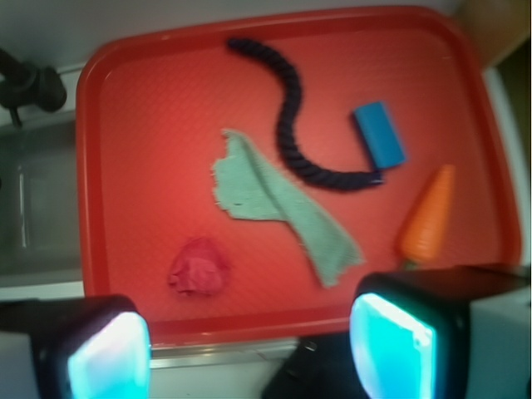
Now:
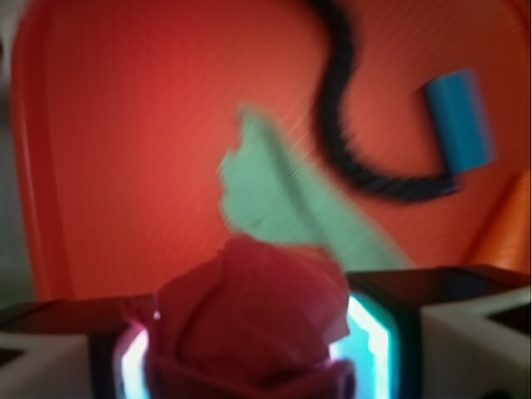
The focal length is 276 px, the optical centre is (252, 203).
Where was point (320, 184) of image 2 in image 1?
[281, 178]
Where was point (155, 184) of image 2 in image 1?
[169, 180]
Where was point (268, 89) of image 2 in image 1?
[245, 117]
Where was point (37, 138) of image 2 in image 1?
[91, 149]
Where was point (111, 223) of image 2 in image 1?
[138, 207]
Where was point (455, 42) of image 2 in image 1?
[377, 80]
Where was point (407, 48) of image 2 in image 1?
[340, 87]
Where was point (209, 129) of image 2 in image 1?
[207, 143]
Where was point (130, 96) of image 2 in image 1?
[156, 123]
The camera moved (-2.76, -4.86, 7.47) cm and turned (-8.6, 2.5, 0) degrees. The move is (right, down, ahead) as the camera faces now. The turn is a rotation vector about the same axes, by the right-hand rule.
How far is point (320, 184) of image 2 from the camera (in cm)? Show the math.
In image 1: (281, 178)
Lens distortion: small
Corrected for the turn = (281, 178) rotated by (8.6, -2.5, 0) degrees = (269, 135)
Shift in x = 269 - 320 = -51 px
Pixels from centre = 269 - 252 = 17 px
Depth = (focal length × move right - pixels from centre × move ahead) / shift = (276 × (-2.76) - 17 × 7.47) / (-51) = (-761.76 - 126.99) / (-51) = -888.75 / (-51) = 17.4 cm
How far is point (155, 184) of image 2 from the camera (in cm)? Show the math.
In image 1: (169, 180)
Lens distortion: small
Corrected for the turn = (169, 180) rotated by (8.6, -2.5, 0) degrees = (153, 137)
Shift in y = 137 - 184 = -47 px
Pixels from centre = 137 - 203 = -66 px
Depth = (focal length × move down - pixels from centre × move ahead) / shift = (276 × (-4.86) - (-66) × 7.47) / (-47) = (-1341.36 - (-493.02)) / (-47) = -848.34 / (-47) = 18.0 cm
